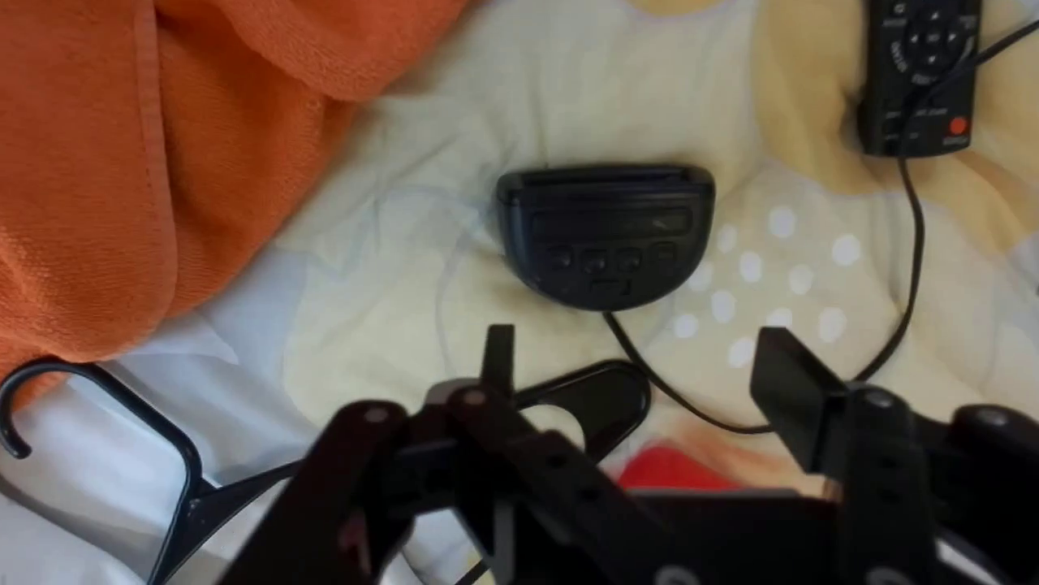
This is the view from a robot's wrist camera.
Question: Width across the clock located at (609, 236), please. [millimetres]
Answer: Looks like 94 millimetres.

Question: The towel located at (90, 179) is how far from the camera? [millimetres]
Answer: Close to 208 millimetres.

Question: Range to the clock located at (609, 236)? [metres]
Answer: 0.265 metres, roughly.

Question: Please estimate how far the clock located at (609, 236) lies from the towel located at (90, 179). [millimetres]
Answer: Straight line: 198 millimetres.

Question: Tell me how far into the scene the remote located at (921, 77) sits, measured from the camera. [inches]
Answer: It's 10.6 inches away.

